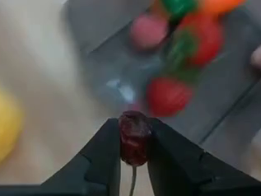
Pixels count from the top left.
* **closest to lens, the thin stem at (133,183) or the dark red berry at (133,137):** The dark red berry
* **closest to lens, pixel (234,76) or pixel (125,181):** Pixel (125,181)
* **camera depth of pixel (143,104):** 8.9 in
